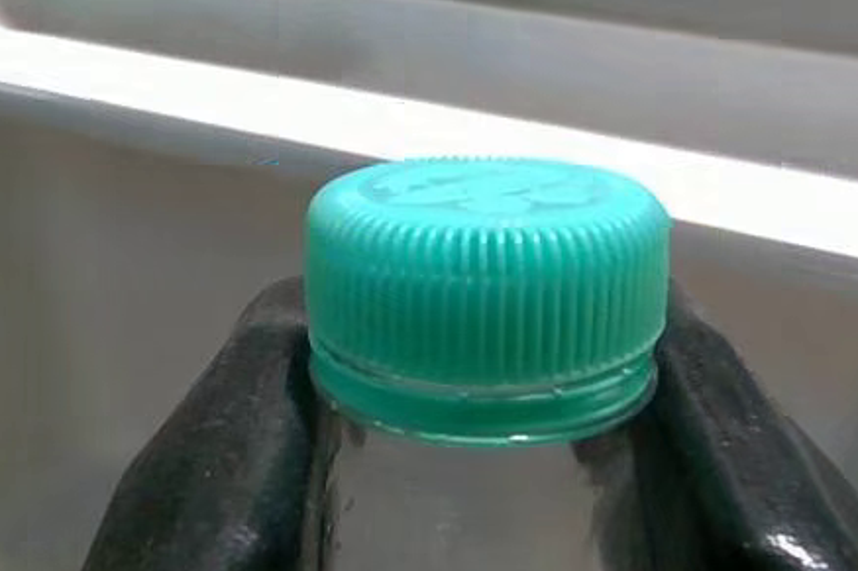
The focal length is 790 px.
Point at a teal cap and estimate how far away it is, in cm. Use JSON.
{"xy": [487, 287], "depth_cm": 6.0}
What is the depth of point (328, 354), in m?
0.068
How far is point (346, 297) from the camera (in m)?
0.065
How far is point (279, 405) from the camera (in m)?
0.067
